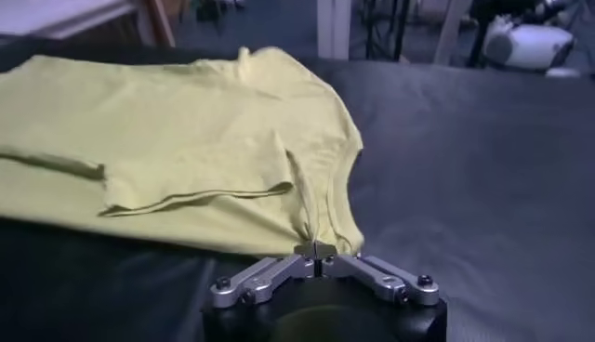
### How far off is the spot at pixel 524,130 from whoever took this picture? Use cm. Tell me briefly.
Looks like 32.1 cm.

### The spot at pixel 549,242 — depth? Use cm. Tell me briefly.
Close to 23.2 cm.

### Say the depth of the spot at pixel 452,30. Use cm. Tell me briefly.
I'd say 123.3 cm.

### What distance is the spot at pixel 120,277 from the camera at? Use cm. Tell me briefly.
It's 23.1 cm away.

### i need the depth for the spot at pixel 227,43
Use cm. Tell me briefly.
Somewhere near 245.6 cm.

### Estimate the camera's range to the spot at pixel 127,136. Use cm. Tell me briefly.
Its depth is about 34.6 cm.

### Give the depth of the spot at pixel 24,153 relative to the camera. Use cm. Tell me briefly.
Roughly 32.0 cm from the viewpoint.

